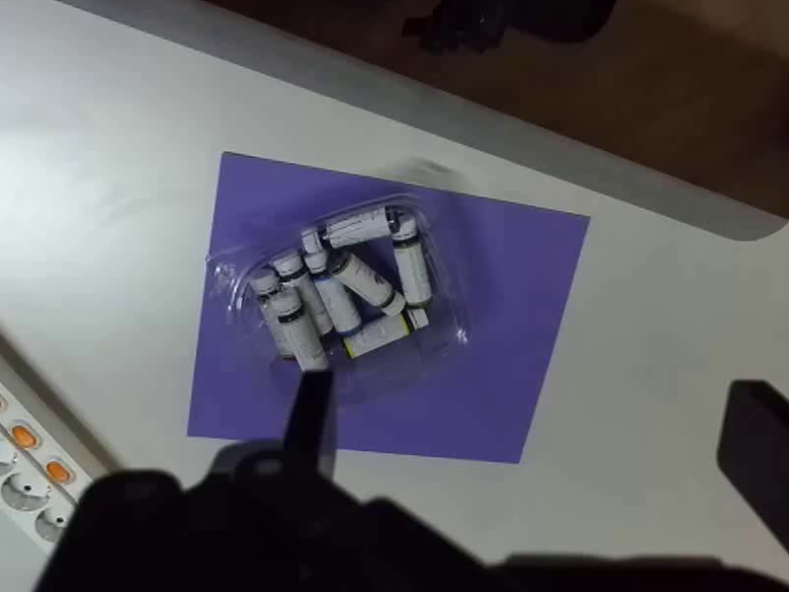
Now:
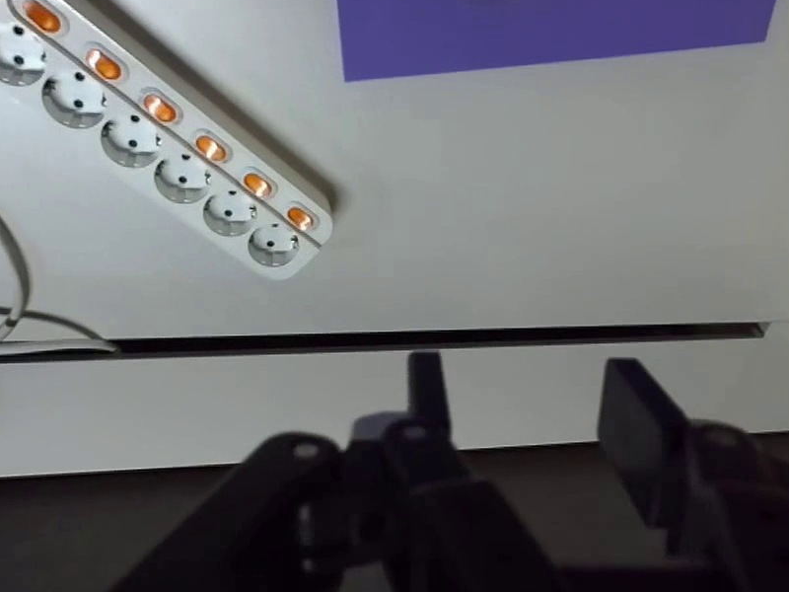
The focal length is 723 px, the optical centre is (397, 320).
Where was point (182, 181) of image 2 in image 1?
[27, 489]
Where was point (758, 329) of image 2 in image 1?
out of view
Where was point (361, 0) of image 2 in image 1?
[211, 383]
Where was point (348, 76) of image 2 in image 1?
[190, 433]
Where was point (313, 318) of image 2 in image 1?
out of view
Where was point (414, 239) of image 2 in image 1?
hidden
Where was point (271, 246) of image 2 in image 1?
hidden
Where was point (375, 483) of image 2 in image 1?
on the gripper
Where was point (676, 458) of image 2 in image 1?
on the gripper
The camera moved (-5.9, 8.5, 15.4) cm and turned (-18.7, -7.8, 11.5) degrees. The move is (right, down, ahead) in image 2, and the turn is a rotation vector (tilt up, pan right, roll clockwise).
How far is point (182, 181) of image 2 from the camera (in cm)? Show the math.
In image 1: (27, 489)
Lens distortion: small
With the camera's turn undone = (27, 489) rotated by (18.7, 7.8, -11.5) degrees = (168, 303)
Disparity in y = 303 - 181 = 122 px
Pixels from centre = 303 - 320 = -17 px
Depth = (focal length * move down - pixels from centre * move ahead) / disparity = (723 * 8.5 - (-17) * 15.4) / 122 = (6145.5 - (-261.8)) / 122 = 6407.3 / 122 = 52.5 cm
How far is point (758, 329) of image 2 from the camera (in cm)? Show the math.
In image 1: out of view, so can't triangulate
Depth by eye ≈ 78.0 cm
